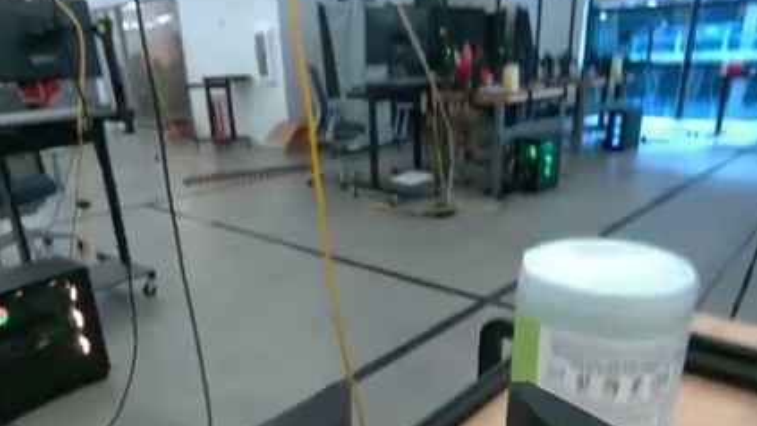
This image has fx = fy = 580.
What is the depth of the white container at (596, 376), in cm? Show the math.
True size ≈ 9.9 cm
Edges: (516, 319), (684, 352)
Apparent size = sqrt((684 - 516)^2 + (352 - 319)^2) = 171 px
Distance = focal length * true size / apparent size = 580 * 9.9 / 171 = 33.6 cm
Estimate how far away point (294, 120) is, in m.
6.260
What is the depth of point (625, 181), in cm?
495.2
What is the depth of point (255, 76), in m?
6.223
